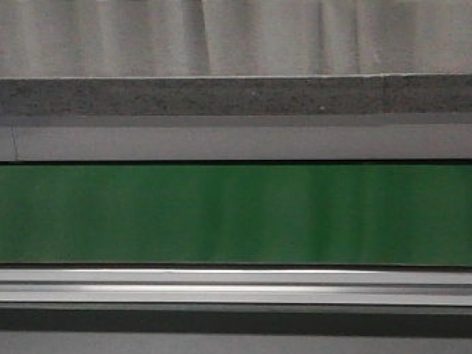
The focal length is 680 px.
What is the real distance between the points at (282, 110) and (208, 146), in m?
0.087
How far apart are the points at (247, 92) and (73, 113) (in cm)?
17.7
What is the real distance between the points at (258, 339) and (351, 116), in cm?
32.7
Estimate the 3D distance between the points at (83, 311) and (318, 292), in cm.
16.9
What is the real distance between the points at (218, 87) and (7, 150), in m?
0.238
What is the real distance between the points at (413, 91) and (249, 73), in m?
0.157
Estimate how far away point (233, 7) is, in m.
1.246
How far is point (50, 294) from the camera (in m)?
0.370
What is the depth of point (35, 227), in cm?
40.1
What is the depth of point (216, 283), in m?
0.366
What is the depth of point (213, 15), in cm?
123.9
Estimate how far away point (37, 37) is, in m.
1.285
